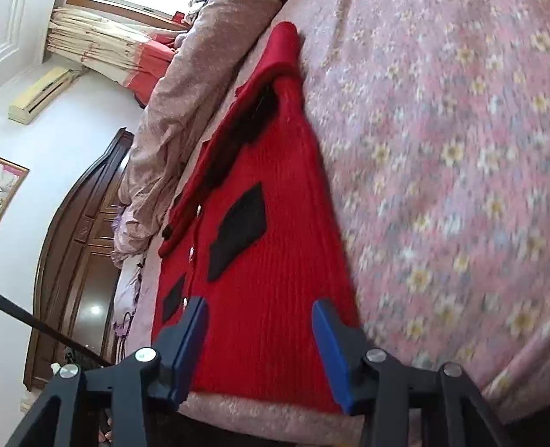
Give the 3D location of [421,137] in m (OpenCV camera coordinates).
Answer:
(0.066, -0.039, 0.102)

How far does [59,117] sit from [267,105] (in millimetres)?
2489

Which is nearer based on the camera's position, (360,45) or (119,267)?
(360,45)

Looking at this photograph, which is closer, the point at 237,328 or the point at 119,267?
the point at 237,328

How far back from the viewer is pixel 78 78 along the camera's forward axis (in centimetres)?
195.4

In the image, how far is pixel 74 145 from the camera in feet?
5.474

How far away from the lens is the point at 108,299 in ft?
4.114

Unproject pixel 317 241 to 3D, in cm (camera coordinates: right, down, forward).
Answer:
(2.1, 0.9, 13.3)

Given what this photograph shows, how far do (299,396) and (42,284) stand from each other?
1.677m

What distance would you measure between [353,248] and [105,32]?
2.896 meters

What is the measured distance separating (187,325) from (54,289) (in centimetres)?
163.6

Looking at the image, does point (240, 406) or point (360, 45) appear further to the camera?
point (360, 45)

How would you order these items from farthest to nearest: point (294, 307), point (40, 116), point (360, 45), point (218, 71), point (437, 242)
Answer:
1. point (40, 116)
2. point (218, 71)
3. point (360, 45)
4. point (294, 307)
5. point (437, 242)

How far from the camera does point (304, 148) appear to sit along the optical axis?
167 millimetres

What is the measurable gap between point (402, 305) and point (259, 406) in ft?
0.312

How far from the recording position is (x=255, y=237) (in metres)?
0.184

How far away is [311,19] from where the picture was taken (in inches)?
10.77

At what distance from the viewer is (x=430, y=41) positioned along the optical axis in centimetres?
10.1

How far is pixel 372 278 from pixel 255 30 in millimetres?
587

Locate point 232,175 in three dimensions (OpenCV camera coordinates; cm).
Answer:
(-4.5, -5.2, 28.3)

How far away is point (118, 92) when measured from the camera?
2.205 m

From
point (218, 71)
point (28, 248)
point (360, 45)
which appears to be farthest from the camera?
point (28, 248)

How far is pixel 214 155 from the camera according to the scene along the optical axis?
313 millimetres
